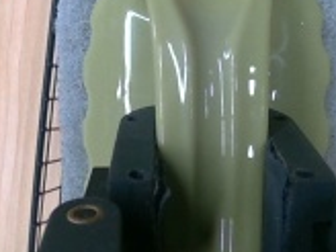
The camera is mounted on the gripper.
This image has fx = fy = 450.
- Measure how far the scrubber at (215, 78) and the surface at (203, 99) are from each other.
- 0.5 centimetres
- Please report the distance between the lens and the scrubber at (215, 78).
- 8.4 centimetres
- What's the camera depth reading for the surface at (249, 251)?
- 8.7 centimetres
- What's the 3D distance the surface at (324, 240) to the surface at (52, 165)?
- 21.4 centimetres
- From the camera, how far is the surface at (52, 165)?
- 26.8 centimetres
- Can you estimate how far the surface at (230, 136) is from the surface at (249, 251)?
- 2.3 centimetres
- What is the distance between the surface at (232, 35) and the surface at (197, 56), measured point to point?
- 0.8 centimetres
